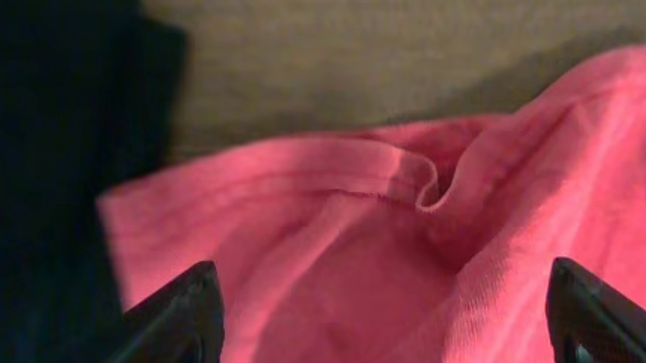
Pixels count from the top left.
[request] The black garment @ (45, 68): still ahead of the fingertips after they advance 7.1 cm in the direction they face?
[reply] no
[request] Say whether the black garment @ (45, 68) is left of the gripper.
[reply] yes
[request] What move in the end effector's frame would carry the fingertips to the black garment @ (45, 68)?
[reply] left 8.4 cm, up 3.0 cm, forward 4.1 cm
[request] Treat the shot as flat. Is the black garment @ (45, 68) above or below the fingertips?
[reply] above
